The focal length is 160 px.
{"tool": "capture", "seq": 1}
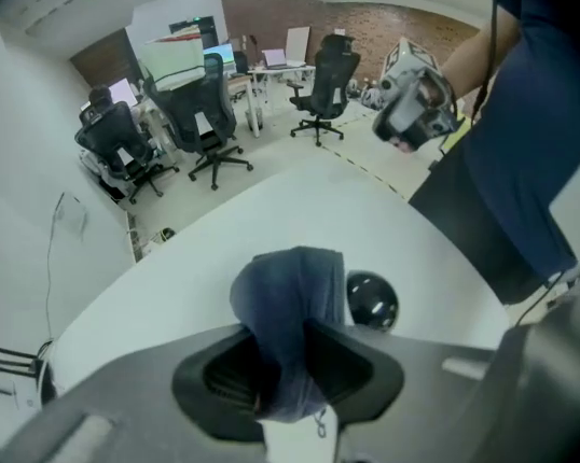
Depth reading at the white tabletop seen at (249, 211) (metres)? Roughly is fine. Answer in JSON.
{"answer_m": 0.3}
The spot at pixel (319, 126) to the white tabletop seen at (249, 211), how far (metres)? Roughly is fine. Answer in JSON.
{"answer_m": 2.0}
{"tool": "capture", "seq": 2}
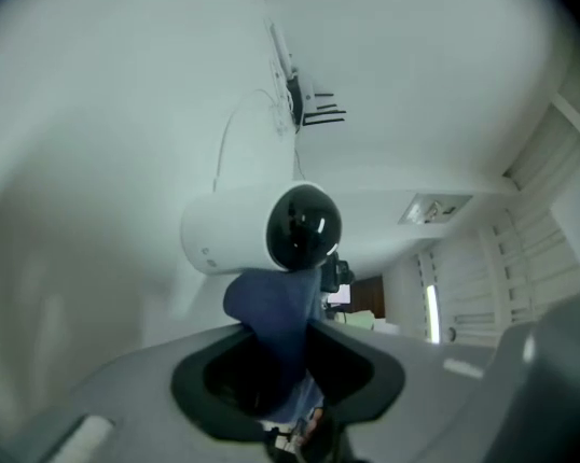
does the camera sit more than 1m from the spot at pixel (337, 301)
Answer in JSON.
{"answer": true}
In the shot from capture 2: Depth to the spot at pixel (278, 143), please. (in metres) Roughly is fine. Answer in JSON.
{"answer_m": 0.4}
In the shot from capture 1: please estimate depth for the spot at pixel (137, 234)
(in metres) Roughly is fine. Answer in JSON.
{"answer_m": 1.1}
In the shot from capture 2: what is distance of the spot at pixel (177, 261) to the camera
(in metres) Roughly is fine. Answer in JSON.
{"answer_m": 0.1}
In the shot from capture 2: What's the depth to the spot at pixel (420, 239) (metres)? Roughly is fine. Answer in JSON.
{"answer_m": 2.2}
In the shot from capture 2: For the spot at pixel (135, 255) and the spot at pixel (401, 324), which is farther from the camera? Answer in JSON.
{"answer": "spot at pixel (401, 324)"}
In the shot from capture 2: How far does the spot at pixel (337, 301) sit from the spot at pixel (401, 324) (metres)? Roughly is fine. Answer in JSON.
{"answer_m": 2.0}
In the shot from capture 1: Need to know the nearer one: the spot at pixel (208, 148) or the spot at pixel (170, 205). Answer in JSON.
{"answer": "spot at pixel (208, 148)"}
